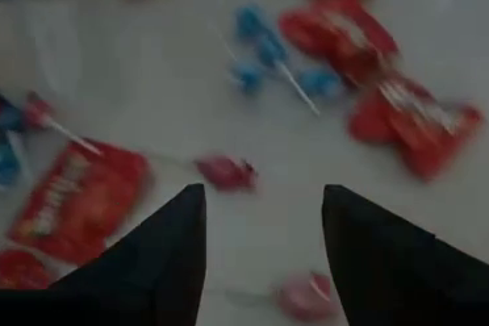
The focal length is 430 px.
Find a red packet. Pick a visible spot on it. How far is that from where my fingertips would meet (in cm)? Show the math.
Where the fingertips would meet: pixel (270, 201), depth ≈ 10.9 cm
Red packet: pixel (86, 196), depth ≈ 28.2 cm
Ahead = object depth - fingertip depth = 28.2 - 10.9 = 17.3 cm
Right of the fingertips ≈ -10.4 cm
Down from the fingertips ≈ 2.6 cm
Straight-line distance = sqrt(ahead^2 + right^2 + down^2) = sqrt(17.3^2 + (-10.4)^2 + 2.6^2) = 20.4 cm
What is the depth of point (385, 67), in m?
0.322
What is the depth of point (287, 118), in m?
0.317
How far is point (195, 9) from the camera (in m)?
0.377
